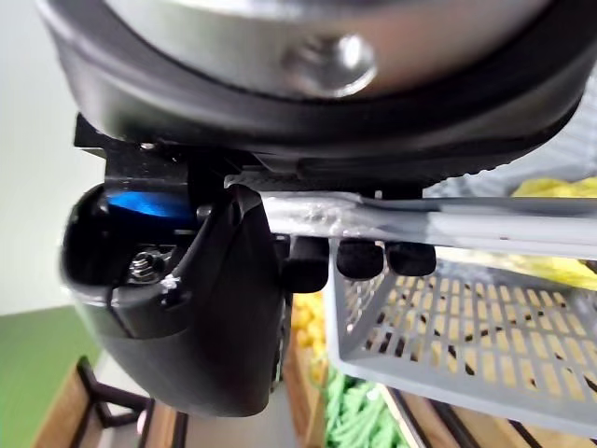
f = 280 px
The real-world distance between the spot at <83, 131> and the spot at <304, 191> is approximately 6.0 cm.
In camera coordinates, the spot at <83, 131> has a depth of 5.7 cm.
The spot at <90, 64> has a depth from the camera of 4.1 cm.
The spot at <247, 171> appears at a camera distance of 8.1 cm.
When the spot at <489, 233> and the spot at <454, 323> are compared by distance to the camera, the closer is the spot at <489, 233>.
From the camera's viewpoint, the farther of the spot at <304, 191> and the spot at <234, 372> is the spot at <304, 191>.
